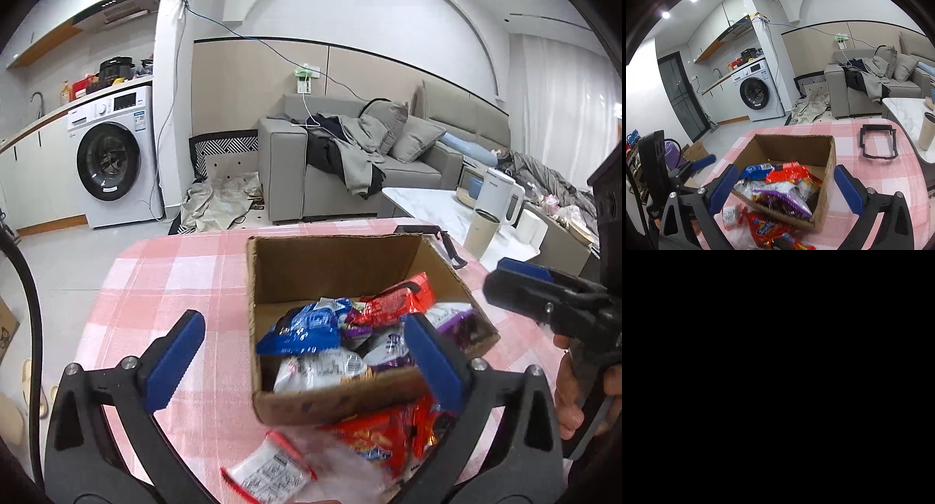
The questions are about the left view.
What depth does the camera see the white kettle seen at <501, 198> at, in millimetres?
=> Roughly 815 mm.
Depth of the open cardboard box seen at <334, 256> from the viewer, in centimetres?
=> That's 29.8 cm.
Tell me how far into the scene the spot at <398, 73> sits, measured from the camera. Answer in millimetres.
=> Maybe 1981 mm.
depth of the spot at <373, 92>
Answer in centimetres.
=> Depth: 208.1 cm.
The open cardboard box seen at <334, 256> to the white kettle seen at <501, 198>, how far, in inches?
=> Around 40.9 in.
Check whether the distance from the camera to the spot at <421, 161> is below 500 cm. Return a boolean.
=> true
